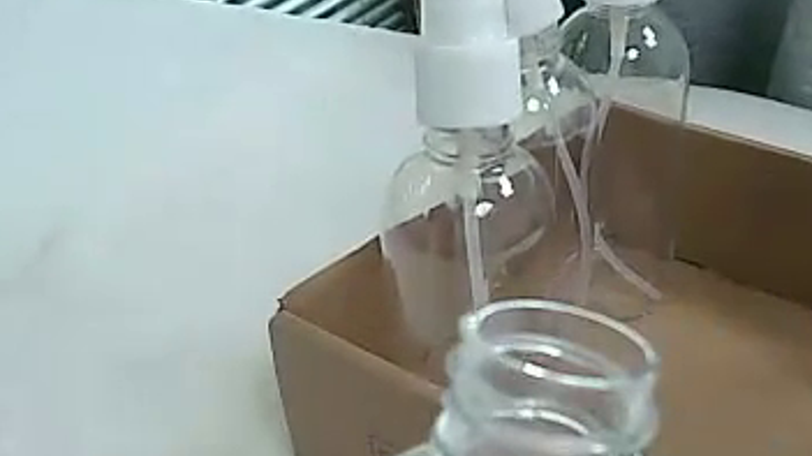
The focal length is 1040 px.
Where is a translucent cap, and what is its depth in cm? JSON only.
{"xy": [466, 61], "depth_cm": 21.2}
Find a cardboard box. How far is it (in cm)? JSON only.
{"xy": [743, 332], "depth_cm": 33.5}
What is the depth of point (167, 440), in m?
0.31
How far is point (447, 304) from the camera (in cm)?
24.5
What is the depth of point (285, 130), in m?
0.47
